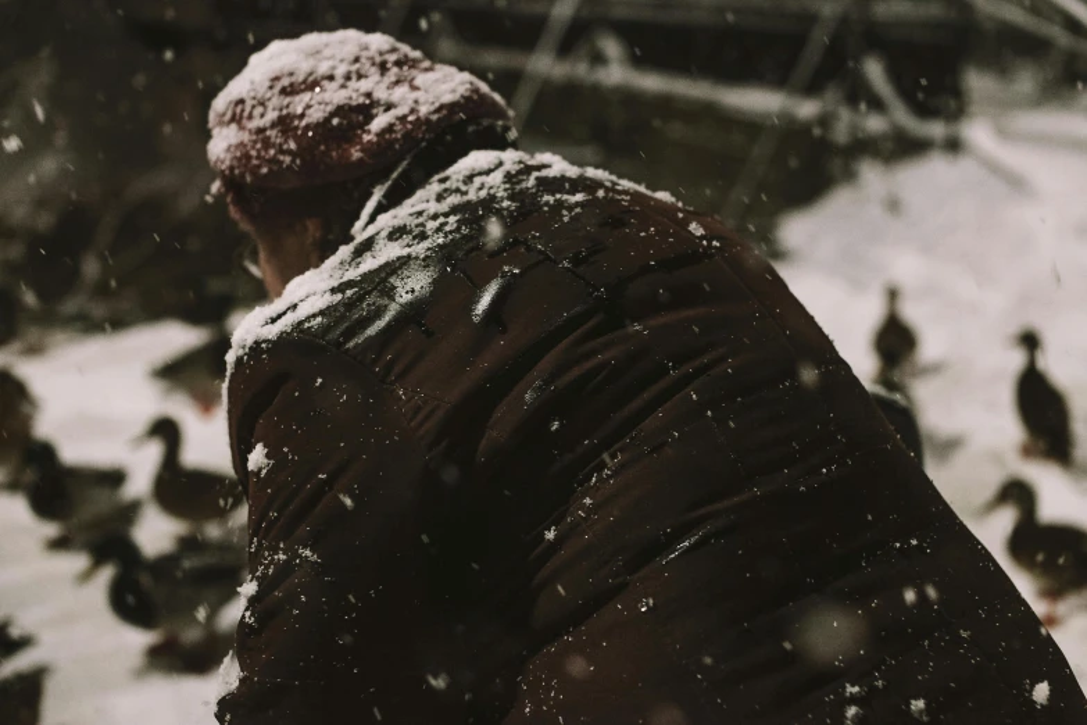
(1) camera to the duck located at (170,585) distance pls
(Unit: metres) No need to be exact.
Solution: Measured from the camera, the duck located at (170,585) is 3.6 m away.
